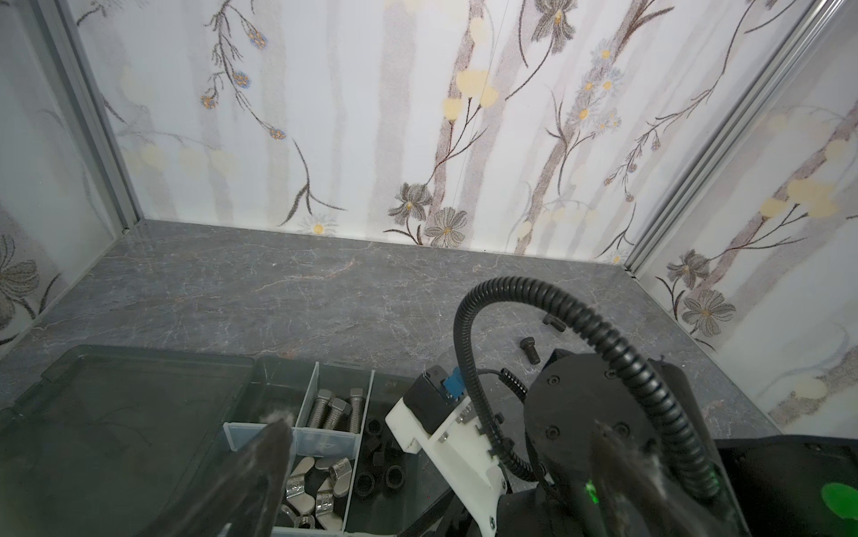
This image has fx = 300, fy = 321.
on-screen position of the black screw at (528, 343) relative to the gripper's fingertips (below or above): above
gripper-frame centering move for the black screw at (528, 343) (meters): 0.158 to the right, then 0.252 down
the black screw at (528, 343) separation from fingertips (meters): 0.449
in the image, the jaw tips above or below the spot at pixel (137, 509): above
